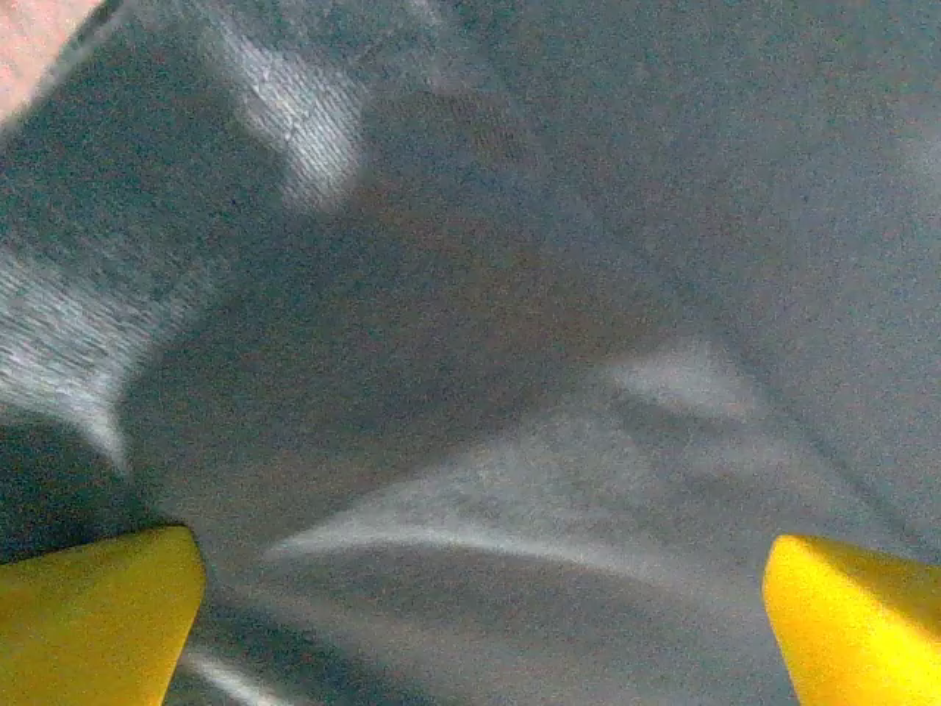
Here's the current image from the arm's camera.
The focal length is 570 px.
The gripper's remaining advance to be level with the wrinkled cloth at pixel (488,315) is one inch.
